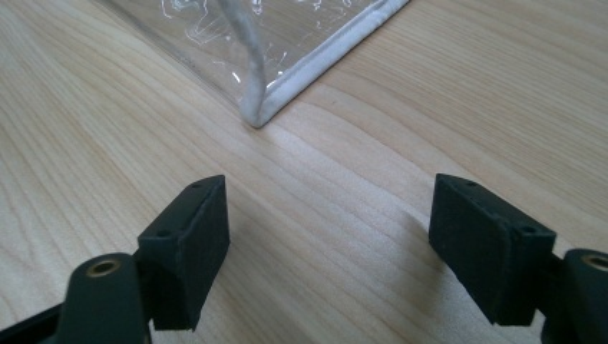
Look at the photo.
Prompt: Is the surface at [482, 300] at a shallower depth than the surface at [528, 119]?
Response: yes

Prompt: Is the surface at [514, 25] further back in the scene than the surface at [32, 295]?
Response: yes

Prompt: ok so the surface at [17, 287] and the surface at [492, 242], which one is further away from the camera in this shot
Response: the surface at [17, 287]

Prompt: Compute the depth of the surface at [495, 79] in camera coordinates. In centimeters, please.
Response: 14.5 cm

